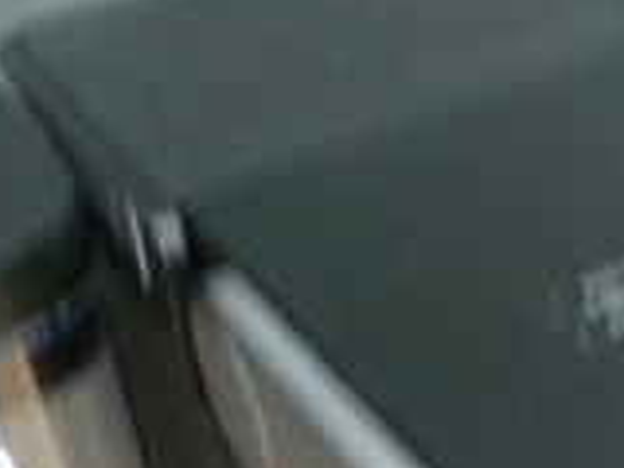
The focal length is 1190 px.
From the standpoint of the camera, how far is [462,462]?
0.422 feet

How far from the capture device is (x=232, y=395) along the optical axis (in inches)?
6.87

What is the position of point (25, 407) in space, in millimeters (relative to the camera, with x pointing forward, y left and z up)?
(199, 48, -29)

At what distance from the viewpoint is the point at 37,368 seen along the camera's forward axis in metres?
0.199

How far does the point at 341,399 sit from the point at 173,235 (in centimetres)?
5.5

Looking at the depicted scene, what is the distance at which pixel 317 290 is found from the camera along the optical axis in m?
0.162

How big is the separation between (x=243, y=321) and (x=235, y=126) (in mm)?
62

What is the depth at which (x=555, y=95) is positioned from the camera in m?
0.205

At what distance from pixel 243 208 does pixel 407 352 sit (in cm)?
4.9

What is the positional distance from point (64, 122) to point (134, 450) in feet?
0.212

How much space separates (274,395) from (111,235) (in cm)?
6.2

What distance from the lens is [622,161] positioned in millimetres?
180

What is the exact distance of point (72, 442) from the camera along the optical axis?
0.682ft

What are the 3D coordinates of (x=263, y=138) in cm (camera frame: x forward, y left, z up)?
(20.9, 0.9, 1.7)

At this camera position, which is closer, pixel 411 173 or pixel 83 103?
pixel 411 173

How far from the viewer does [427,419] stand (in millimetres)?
135

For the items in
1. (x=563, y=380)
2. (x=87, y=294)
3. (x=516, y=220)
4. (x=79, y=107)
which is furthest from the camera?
(x=79, y=107)

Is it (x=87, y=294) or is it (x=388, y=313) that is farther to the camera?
(x=87, y=294)

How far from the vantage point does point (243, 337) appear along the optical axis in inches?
6.34

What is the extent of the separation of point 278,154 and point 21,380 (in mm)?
57

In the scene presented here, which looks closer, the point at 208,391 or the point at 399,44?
the point at 208,391

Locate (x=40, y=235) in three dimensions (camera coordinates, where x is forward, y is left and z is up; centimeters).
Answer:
(19.4, 4.4, 0.0)

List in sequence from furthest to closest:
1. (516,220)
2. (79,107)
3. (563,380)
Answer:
1. (79,107)
2. (516,220)
3. (563,380)
